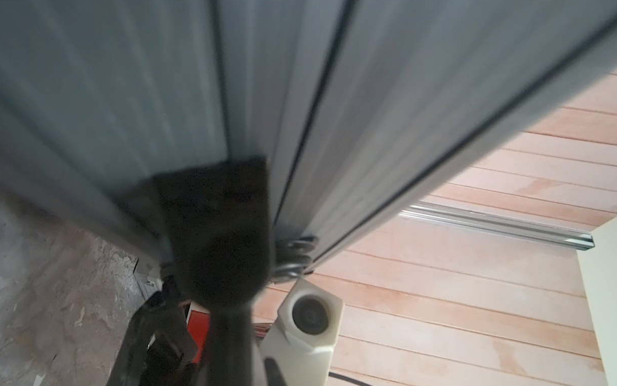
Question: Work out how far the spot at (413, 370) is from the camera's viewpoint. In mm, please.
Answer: 842

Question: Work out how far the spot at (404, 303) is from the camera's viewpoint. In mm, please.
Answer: 903

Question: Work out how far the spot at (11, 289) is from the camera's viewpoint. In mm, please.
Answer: 137

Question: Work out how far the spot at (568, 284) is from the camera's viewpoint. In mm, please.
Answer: 1043

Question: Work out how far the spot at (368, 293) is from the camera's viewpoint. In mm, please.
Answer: 888

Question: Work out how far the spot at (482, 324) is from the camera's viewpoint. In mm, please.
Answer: 934

